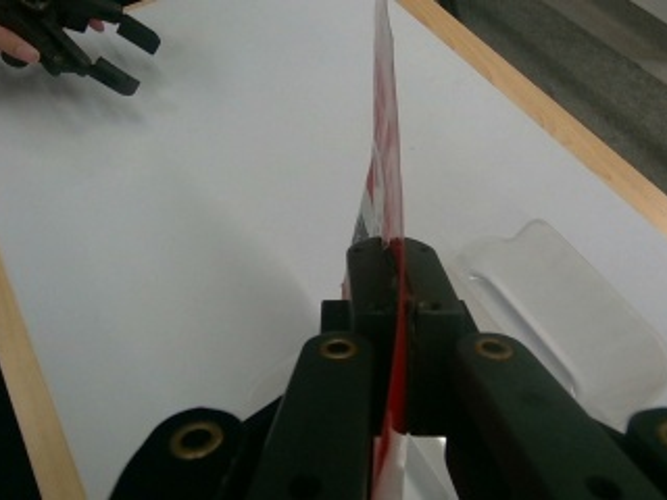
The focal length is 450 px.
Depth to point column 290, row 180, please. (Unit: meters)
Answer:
It's 0.43 m away.
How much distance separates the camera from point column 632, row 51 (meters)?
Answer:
1.43 m, roughly.
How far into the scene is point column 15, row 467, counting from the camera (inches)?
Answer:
16 in from the camera.
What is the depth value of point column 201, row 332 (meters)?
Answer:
About 0.37 m.
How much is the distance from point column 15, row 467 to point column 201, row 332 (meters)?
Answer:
That's roughly 0.22 m.
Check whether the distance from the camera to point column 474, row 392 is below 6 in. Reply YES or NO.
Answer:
YES.
